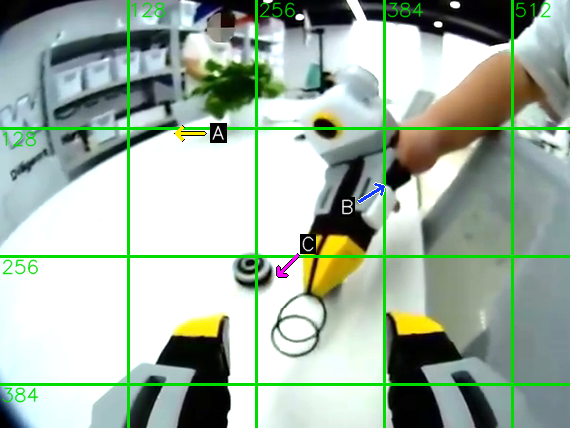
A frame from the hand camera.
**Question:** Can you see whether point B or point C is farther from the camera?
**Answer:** Point C.

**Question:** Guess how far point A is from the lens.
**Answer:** Approx. 1.007 m.

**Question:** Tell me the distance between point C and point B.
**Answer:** Approx. 0.150 m.

